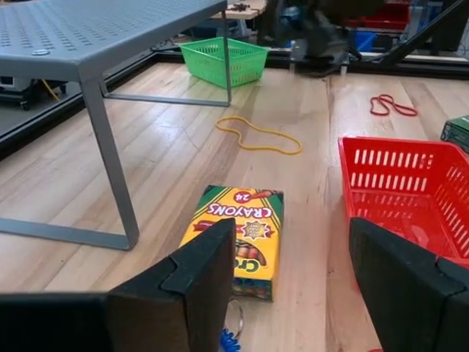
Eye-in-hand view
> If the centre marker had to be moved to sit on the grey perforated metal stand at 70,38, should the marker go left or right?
left
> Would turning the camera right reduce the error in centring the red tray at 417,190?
yes
